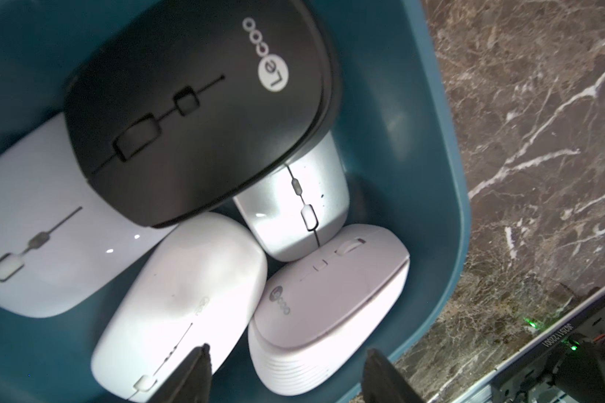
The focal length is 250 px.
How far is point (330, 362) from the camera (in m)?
0.111
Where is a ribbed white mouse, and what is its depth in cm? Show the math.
Location: (329, 298)
Endpoints: (256, 373), (391, 232)
Size in pixels = √((391 - 256)² + (373 - 232)²) = 195 px
Real size ≈ 9.4 cm
Depth = focal length × real size / size in pixels = 250 × 9.4 / 195 = 12.1 cm
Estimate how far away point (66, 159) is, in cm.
9.3
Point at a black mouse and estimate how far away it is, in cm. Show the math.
Location: (206, 94)
Endpoints: (81, 169), (319, 24)
Size in pixels = √((319 - 81)² + (169 - 24)²) = 279 px
Real size ≈ 8.9 cm
Depth = focal length × real size / size in pixels = 250 × 8.9 / 279 = 8.0 cm
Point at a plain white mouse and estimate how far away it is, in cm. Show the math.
Location: (294, 206)
Endpoints: (255, 236), (344, 175)
Size in pixels = √((344 - 255)² + (236 - 175)²) = 108 px
Real size ≈ 5.5 cm
Depth = focal length × real size / size in pixels = 250 × 5.5 / 108 = 12.7 cm
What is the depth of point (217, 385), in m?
0.146
